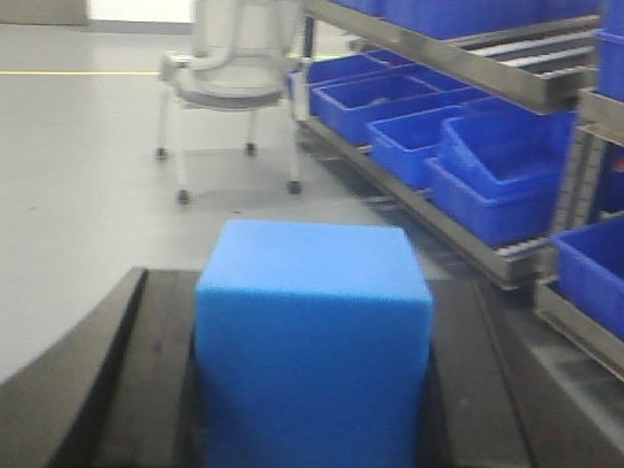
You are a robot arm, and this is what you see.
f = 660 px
The nearer to the camera, of pixel 340,191 and pixel 608,75, is pixel 608,75.
The range from the camera to pixel 583,62 is 6 feet.
Along the camera's viewing axis, pixel 224,197 is 8 feet out.
Looking through the camera, pixel 271,71 is about 8 feet away.
In camera coordinates, pixel 81,216 has a depth of 8 feet.
The distance between the lens and pixel 489,107 is 8 feet.
